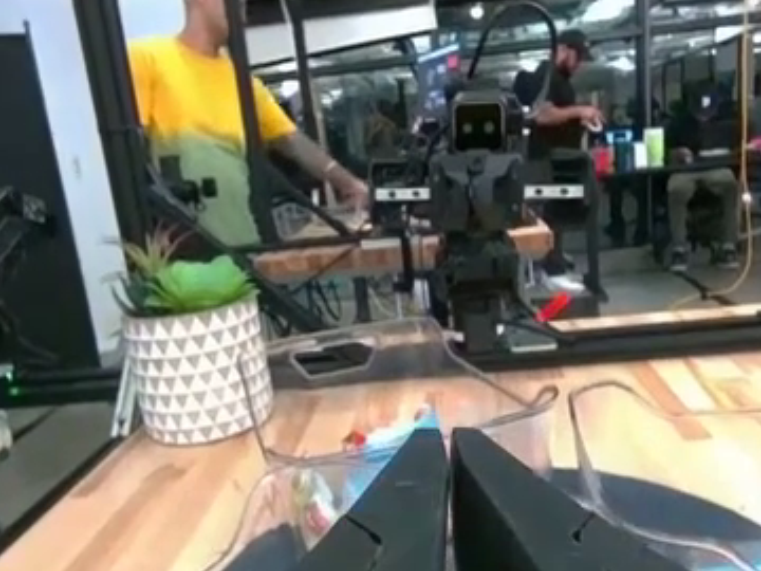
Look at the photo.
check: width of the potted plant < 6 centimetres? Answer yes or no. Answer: no
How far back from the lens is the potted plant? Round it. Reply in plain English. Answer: Approximately 63 centimetres.
